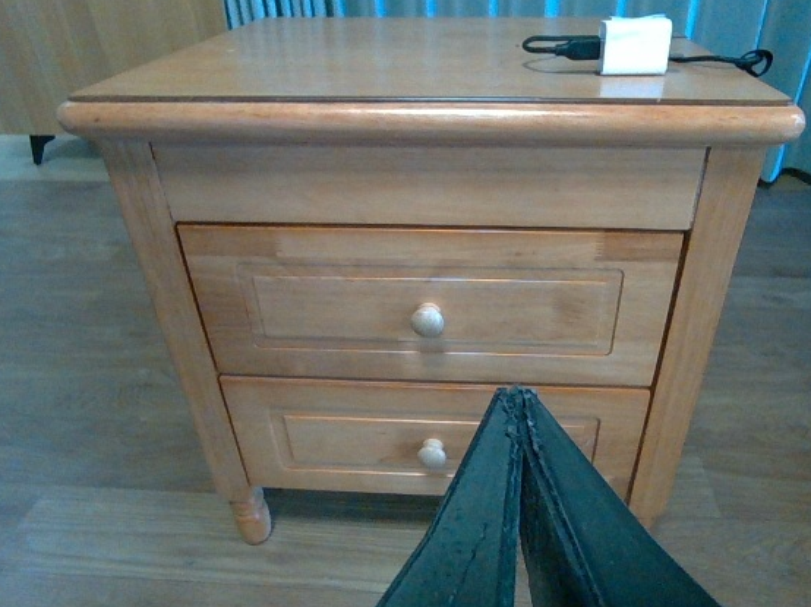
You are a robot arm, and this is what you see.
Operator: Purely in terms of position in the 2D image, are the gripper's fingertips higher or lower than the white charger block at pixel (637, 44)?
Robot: lower
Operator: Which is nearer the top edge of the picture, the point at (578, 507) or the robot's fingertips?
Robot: the robot's fingertips
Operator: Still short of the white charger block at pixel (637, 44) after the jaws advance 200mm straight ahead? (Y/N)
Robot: Y
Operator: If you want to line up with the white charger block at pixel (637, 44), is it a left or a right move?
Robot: right
